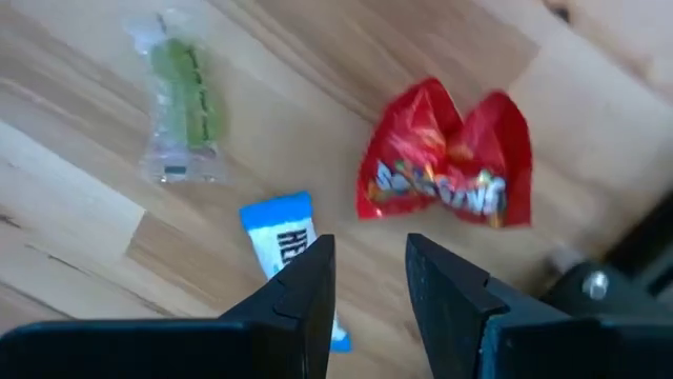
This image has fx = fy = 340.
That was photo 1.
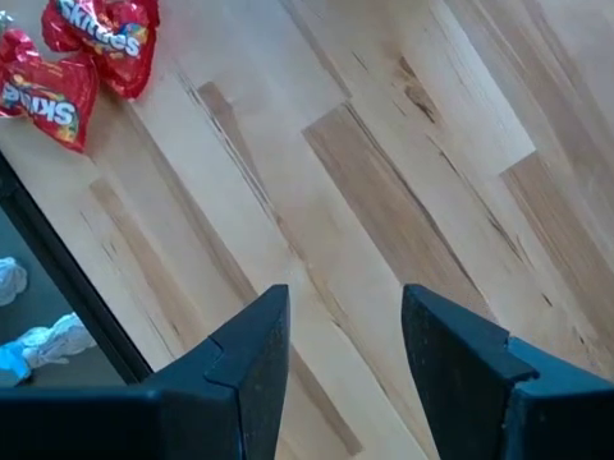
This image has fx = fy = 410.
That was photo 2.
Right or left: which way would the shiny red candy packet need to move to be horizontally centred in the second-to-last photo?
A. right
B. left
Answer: B
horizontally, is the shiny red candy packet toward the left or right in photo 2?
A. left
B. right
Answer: A
